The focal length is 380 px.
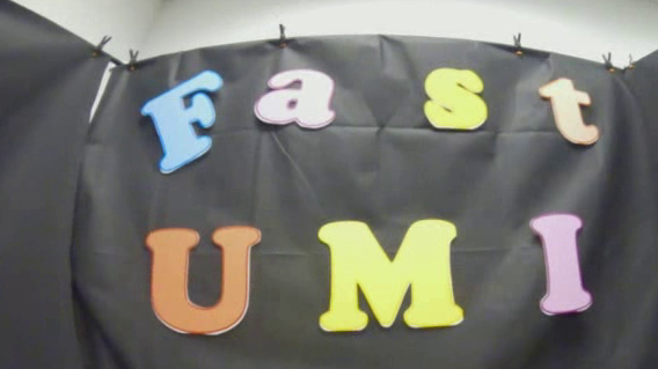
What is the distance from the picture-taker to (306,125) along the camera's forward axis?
111.9 centimetres

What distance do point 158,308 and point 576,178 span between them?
124.2 cm

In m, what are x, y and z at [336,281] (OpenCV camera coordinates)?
(0.016, 0.265, 0.880)

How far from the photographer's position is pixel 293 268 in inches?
35.58

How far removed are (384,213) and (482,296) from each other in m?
0.350

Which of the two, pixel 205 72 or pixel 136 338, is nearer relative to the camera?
pixel 136 338

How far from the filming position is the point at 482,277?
85.5 centimetres

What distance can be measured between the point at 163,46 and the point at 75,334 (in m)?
1.303

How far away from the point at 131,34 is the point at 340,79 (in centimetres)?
104.8

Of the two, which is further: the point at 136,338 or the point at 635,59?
the point at 635,59

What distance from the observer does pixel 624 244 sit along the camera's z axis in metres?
0.852

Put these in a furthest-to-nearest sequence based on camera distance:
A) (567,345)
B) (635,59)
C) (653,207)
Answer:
(635,59) > (653,207) > (567,345)

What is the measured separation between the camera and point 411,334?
79.3 cm

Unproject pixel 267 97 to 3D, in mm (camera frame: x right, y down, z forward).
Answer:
(-201, -326, 1186)

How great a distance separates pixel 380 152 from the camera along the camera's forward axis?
3.481 ft

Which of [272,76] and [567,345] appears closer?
[567,345]

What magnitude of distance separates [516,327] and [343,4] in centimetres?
152.7

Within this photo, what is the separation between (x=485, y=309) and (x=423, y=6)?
4.574 ft

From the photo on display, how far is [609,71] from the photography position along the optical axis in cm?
117.4

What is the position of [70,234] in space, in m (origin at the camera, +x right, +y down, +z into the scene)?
(-0.774, 0.107, 0.930)

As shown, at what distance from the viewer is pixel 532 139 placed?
3.437 feet

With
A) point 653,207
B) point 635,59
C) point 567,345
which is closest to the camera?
point 567,345

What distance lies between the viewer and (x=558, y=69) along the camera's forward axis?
120.6 cm
